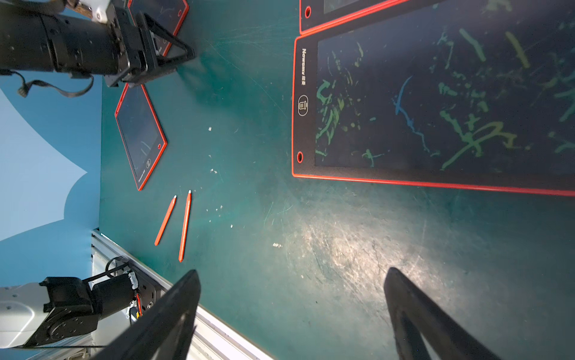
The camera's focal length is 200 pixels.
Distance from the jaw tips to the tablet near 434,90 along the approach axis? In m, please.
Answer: Approximately 0.108 m.
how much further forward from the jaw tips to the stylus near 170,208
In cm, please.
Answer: Approx. 23.6 cm.
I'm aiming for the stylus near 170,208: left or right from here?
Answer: That's left.
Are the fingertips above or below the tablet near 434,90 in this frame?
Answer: The fingertips appear below the tablet near 434,90 in the frame.
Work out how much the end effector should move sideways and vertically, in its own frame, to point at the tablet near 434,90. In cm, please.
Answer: The gripper should go 11.1 cm to the right and 6.9 cm up.
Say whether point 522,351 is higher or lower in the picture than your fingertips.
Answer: In the picture, point 522,351 appears lower than the fingertips.
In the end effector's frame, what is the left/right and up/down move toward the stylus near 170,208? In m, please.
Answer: The sideways and vertical offset from the gripper's axis to the stylus near 170,208 is 0.219 m to the left and 0.133 m down.
